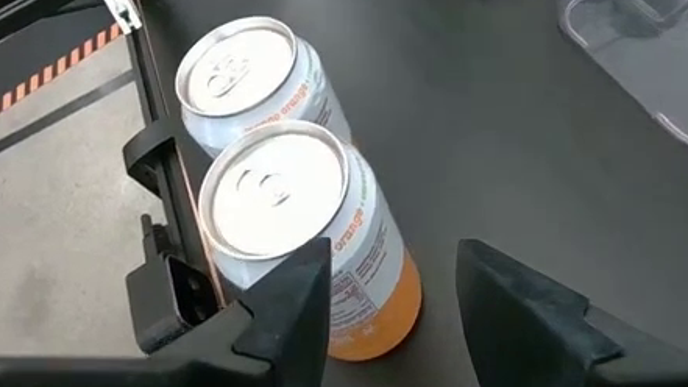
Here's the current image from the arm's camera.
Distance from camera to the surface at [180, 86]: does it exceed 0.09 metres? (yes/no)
yes
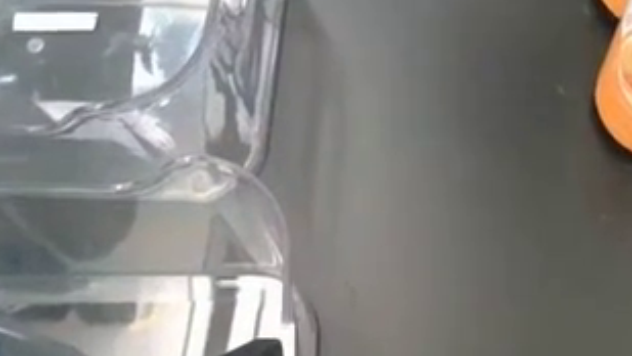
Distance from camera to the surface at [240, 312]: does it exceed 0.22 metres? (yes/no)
yes
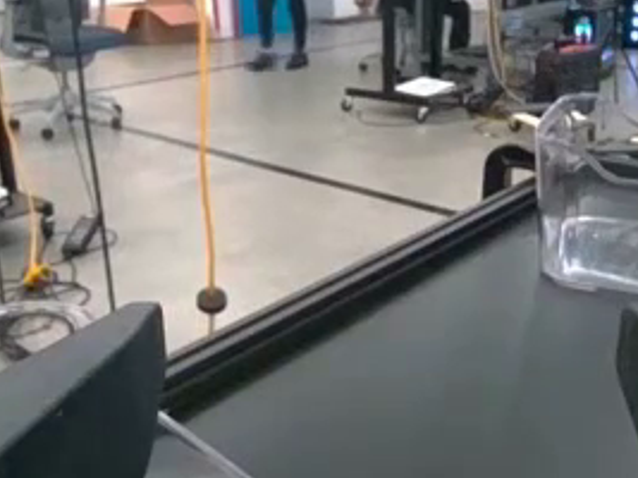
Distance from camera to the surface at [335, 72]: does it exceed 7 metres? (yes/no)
no
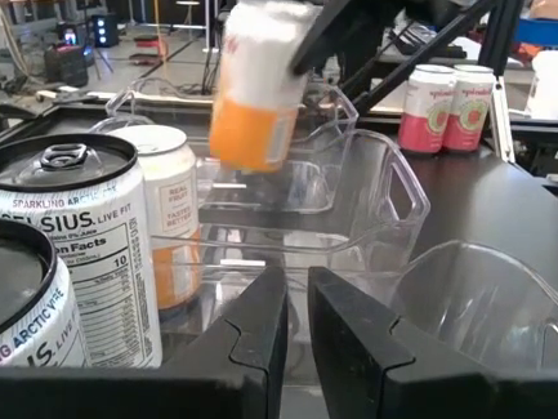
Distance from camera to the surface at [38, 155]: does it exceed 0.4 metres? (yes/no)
no
